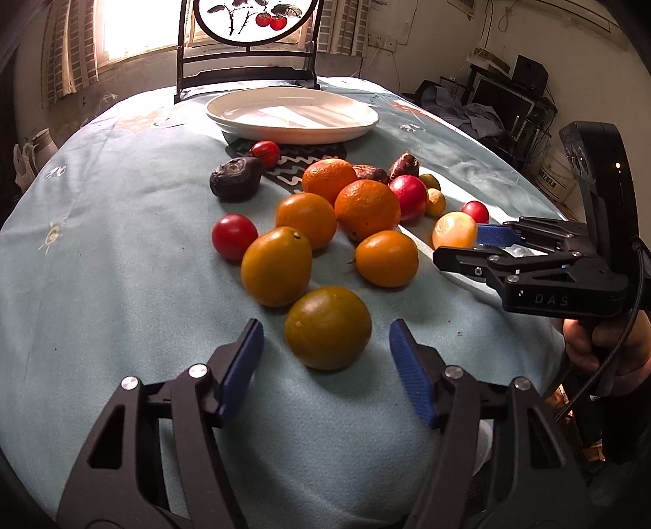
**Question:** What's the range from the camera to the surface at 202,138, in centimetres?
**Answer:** 26.8

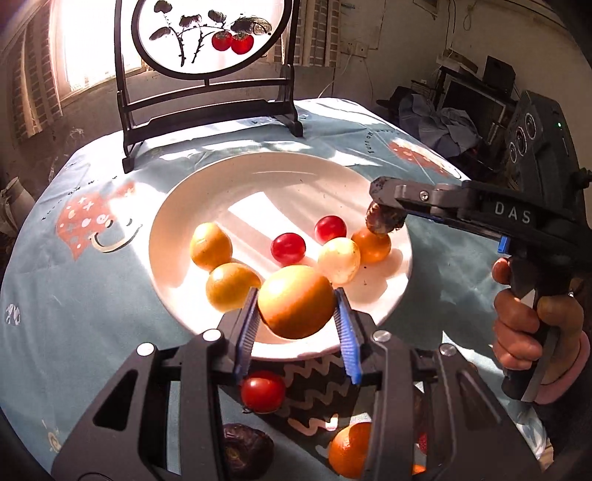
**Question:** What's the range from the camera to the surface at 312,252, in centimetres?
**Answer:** 21.9

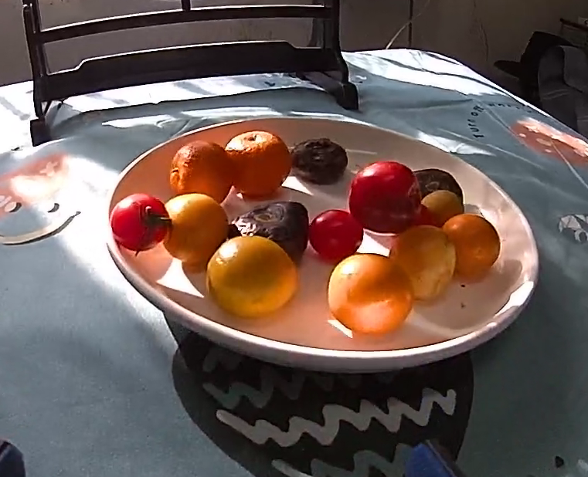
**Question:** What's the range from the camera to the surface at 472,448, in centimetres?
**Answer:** 18.1

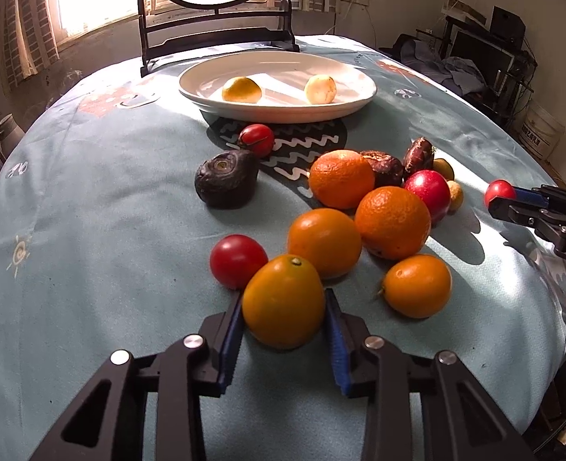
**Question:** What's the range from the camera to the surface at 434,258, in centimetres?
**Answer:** 11.3

